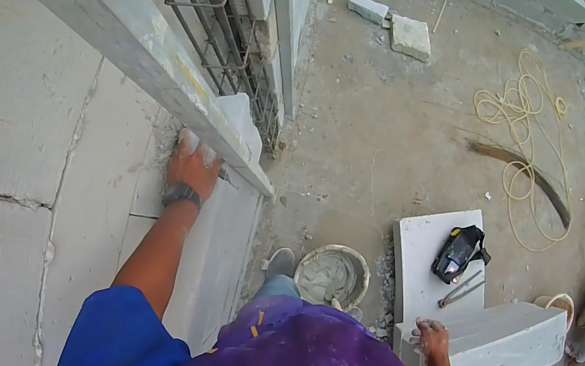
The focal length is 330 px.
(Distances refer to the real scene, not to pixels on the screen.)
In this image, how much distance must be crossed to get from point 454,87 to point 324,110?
724mm

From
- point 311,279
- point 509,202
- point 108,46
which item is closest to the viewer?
point 108,46

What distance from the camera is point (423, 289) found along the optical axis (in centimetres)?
116.9

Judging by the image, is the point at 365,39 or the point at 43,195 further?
the point at 365,39

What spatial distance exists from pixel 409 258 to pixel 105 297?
109.5 centimetres

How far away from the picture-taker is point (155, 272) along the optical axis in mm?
416

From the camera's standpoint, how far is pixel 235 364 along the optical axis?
283mm

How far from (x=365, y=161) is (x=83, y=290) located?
4.077 feet

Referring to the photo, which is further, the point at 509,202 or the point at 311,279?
the point at 509,202

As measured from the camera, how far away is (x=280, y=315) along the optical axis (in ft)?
1.804

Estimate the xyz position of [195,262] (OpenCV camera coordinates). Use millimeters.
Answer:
(-185, 153, 598)

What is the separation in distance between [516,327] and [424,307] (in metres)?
0.397

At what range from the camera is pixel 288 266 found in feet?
4.349

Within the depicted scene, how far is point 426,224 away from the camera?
47.58 inches

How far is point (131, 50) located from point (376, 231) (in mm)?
1351

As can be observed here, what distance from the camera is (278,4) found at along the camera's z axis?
2.315ft

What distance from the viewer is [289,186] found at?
1416 millimetres

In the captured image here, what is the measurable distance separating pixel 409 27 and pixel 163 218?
151.5 cm

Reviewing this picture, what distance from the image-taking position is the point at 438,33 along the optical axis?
154.4 cm

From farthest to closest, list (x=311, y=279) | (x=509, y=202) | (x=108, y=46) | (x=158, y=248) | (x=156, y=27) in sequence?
(x=509, y=202), (x=311, y=279), (x=158, y=248), (x=156, y=27), (x=108, y=46)

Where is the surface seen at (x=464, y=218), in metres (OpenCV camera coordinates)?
(0.686, 0.134, 1.170)

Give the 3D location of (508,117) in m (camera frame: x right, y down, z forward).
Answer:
(1.170, -0.358, 1.465)
